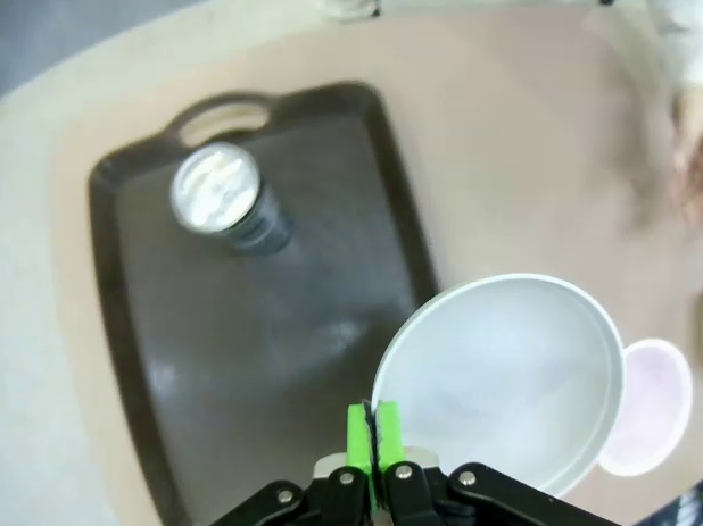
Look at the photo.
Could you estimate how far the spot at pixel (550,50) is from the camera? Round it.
The spot at pixel (550,50) is at a depth of 35 centimetres.

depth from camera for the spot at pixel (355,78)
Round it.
The distance between the lens and the spot at pixel (355,78) is 35 centimetres.

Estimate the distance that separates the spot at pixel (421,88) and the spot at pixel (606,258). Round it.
The real-world distance between the spot at pixel (421,88) and the spot at pixel (606,258) is approximately 23 centimetres.

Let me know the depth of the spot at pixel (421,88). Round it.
The distance from the camera to the spot at pixel (421,88) is 35 centimetres.

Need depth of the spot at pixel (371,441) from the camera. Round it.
The picture puts the spot at pixel (371,441) at a depth of 12 centimetres.

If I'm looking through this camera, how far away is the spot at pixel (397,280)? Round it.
From the lens, the spot at pixel (397,280) is about 32 centimetres away.

